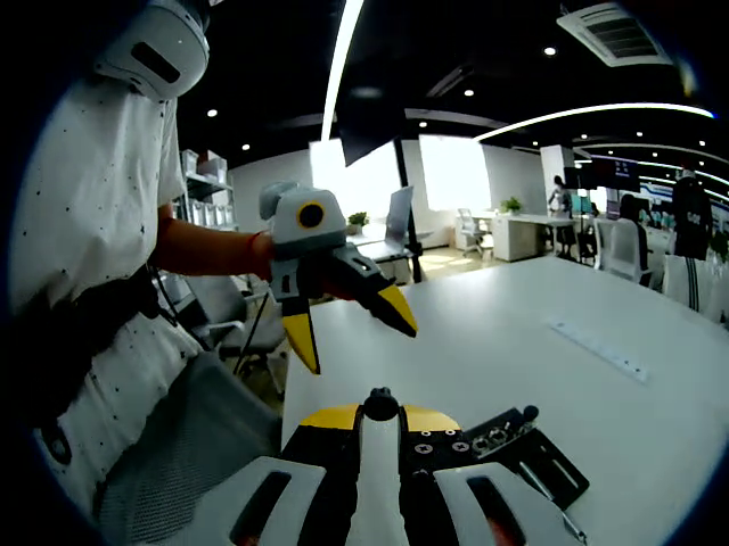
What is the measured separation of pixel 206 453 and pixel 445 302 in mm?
658

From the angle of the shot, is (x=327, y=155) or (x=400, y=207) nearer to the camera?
(x=400, y=207)

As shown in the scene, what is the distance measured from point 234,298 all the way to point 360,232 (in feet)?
6.403

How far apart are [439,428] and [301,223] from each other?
206 mm

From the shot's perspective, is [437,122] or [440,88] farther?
[437,122]

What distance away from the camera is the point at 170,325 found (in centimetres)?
21.2

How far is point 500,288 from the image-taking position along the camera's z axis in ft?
2.340

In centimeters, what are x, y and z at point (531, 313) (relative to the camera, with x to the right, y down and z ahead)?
(39.7, 5.6, 52.6)

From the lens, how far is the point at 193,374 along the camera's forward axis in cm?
23.5

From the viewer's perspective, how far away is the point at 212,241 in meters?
0.290

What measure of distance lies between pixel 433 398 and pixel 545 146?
712.4 centimetres

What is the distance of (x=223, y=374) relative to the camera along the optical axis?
0.279m

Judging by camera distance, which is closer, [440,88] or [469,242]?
[440,88]

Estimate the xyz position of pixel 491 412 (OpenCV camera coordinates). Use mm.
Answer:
(166, 174, 288)

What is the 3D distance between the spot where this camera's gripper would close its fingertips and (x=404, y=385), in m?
0.278

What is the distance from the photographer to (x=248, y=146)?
10.509 ft

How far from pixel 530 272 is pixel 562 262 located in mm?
281

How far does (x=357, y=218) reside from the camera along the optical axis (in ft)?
10.435

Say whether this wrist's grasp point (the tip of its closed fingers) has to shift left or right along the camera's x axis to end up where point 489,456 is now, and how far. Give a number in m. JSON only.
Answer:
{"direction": "right", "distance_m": 0.111}

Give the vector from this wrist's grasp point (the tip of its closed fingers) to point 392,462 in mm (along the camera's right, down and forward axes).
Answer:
(16, 148, 117)

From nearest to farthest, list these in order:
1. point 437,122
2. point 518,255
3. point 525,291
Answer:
point 525,291 < point 518,255 < point 437,122

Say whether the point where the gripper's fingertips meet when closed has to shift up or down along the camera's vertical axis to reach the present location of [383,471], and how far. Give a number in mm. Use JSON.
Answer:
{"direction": "down", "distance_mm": 154}

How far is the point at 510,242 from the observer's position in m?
3.501

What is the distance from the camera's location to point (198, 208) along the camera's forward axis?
1611 mm

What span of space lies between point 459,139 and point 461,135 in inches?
5.97

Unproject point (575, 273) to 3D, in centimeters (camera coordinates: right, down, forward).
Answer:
(80.5, -7.2, 72.8)

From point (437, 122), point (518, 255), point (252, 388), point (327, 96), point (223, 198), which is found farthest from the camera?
point (437, 122)
